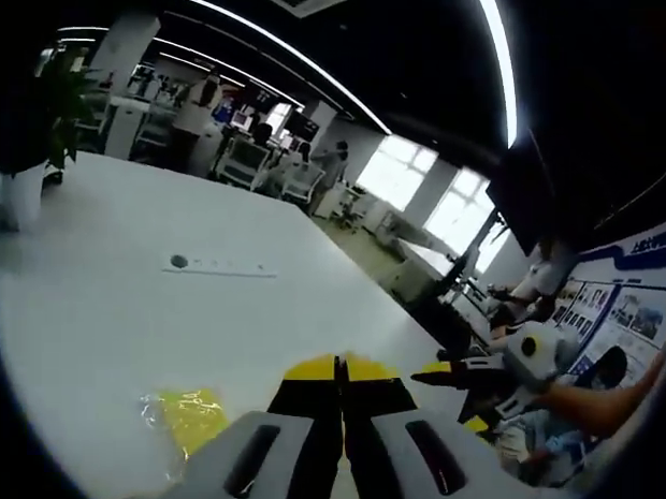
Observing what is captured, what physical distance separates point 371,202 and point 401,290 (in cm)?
242.9

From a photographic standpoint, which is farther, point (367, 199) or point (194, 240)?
point (367, 199)

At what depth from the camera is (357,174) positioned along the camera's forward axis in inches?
226.63

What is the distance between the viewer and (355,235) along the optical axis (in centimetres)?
470.1

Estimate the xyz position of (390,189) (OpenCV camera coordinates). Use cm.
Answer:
(138.2, -145.5, 524.2)

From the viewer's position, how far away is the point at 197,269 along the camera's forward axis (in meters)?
0.415

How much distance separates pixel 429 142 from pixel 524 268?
11.713 feet

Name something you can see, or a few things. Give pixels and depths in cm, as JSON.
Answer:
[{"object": "bagged yellow sample", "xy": [188, 416], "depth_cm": 15.4}, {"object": "flat socket strip", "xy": [220, 268], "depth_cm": 46.5}]

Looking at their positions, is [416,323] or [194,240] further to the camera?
[416,323]

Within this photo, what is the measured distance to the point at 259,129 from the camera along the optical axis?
2.119 metres

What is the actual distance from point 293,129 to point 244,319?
3507 millimetres

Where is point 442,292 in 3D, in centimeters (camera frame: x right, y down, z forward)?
(49.0, 19.4, 93.0)

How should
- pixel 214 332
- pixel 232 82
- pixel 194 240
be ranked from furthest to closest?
pixel 232 82
pixel 194 240
pixel 214 332

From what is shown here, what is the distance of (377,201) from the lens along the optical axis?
5129 mm

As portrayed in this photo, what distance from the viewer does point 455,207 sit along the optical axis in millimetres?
4325

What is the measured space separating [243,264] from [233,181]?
224.3 centimetres

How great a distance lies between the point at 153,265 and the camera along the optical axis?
34.0 centimetres

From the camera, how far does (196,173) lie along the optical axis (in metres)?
2.441
